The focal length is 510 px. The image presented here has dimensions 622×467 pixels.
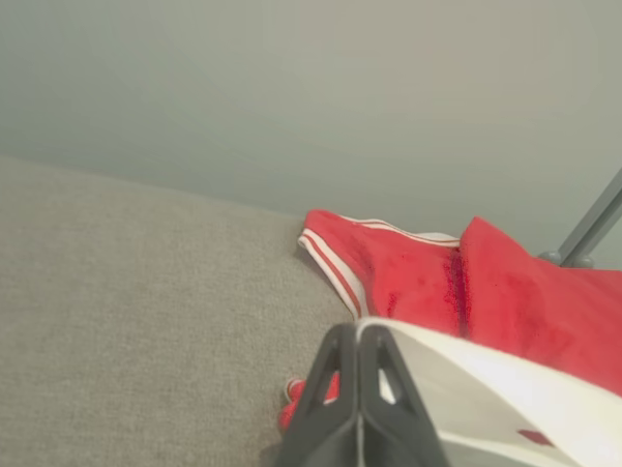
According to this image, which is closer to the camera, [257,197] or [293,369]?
[293,369]

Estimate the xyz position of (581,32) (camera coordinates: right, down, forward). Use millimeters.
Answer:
(299, -224, 564)

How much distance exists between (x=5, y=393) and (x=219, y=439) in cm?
7.6

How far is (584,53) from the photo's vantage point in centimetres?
57.8

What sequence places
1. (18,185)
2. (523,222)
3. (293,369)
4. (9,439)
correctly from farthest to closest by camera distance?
(523,222), (18,185), (293,369), (9,439)

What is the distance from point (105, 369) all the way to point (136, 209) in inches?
5.22

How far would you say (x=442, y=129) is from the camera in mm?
620

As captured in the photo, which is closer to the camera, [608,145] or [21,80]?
[21,80]

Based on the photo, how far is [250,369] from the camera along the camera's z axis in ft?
0.73

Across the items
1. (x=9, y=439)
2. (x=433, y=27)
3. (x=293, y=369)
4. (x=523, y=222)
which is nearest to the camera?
(x=9, y=439)

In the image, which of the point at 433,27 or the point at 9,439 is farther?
the point at 433,27

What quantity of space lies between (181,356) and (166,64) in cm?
41.4

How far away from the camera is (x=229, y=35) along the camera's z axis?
21.37 inches

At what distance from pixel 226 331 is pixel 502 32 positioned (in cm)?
48.3

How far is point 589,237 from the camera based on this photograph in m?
0.74

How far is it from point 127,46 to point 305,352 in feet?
1.38

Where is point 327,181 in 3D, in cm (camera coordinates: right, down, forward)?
(2.1, -6.3, 64.9)

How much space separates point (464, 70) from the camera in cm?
58.0

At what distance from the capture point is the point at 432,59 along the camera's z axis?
0.57 meters

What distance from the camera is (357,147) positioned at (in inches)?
24.60

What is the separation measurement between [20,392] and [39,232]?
0.10 meters

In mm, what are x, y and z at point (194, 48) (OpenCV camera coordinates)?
(-115, -182, 548)

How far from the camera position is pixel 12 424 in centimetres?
17.3
